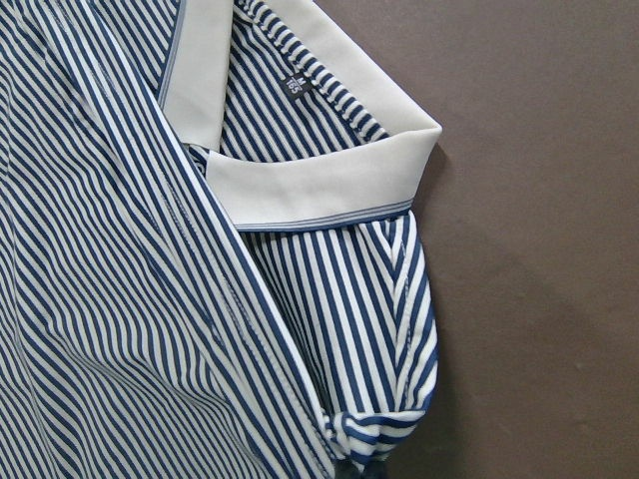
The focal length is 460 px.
I want to know how far the spot at pixel (502, 47) is from the camera. Report lengths in centimeters. 22.7 cm.
Checking: how far is the spot at pixel (299, 19) from my camera right now in centimeters? 24.2 cm.
How far away from the viewer does the spot at pixel (180, 104) sit in centimeters? 24.8 cm.
Tell me the distance from the viewpoint to the spot at pixel (87, 329). Report lengths in centimeters. 25.9 cm.
For this image, determine the depth of the spot at pixel (466, 271). Report lengths in centimeters. 21.9 cm.
In this photo, does the spot at pixel (473, 257) lie less than 14 cm from the point the shot was taken from? Answer yes or no. No.
What is the direct line distance between the spot at pixel (299, 19) and the spot at pixel (180, 104) in centimeters? 7.7 cm.
Distance from camera to the spot at pixel (418, 261): does it exceed 10 cm? Answer yes or no. Yes.
